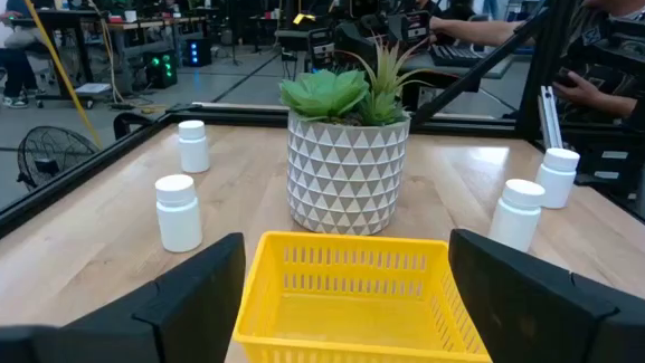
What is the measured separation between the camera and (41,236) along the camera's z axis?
0.365 meters

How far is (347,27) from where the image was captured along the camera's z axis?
499 millimetres

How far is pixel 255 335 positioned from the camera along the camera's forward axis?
0.753ft

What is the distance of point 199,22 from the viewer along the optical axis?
3789 mm

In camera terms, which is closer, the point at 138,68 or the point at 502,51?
the point at 502,51

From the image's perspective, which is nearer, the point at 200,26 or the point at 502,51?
the point at 502,51

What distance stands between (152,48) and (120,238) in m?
3.704

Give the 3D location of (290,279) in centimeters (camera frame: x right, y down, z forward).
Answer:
(-2.8, 8.5, 31.4)

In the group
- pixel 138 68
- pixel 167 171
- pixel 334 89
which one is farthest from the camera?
pixel 138 68

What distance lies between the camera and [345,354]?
20.4 centimetres

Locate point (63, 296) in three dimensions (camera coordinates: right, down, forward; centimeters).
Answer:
(-21.5, 9.5, 29.0)

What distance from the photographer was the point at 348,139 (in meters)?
0.341

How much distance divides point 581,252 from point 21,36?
430.6cm

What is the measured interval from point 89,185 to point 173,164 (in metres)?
0.116

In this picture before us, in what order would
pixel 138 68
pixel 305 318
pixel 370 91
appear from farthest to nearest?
pixel 138 68 → pixel 370 91 → pixel 305 318

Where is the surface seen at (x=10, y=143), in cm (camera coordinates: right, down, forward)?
(-240.4, -29.3, 268.3)

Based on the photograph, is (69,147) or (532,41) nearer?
(532,41)

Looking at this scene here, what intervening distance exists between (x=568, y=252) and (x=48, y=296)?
1.599ft

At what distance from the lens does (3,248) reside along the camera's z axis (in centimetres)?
34.5

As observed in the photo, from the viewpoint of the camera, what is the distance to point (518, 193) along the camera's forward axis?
354mm

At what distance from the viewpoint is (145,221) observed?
0.399 m

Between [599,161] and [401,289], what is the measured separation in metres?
0.683

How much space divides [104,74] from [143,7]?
75.3cm
